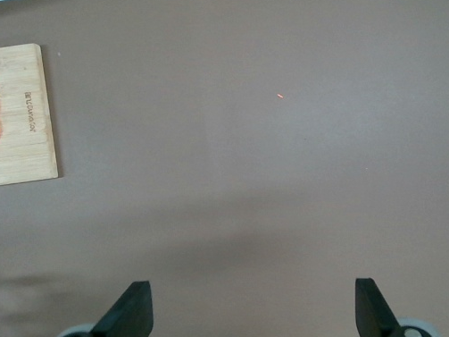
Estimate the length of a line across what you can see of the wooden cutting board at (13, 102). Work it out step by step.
Physical size ≈ 23.6 cm
Edge pixels: (6, 47), (24, 181)
Size in the image = √((24 - 6)² + (181 - 47)²) = 135 px
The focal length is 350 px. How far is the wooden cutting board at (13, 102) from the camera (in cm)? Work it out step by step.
Depth = focal length × physical size / size in the image = 350 × 23.6 / 135 = 61.2 cm
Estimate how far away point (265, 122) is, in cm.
60.1
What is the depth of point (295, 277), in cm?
60.6
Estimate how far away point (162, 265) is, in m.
0.612
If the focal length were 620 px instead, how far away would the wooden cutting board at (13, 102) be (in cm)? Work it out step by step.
Depth = focal length × physical size / size in the image = 620 × 23.6 / 135 = 108.4 cm
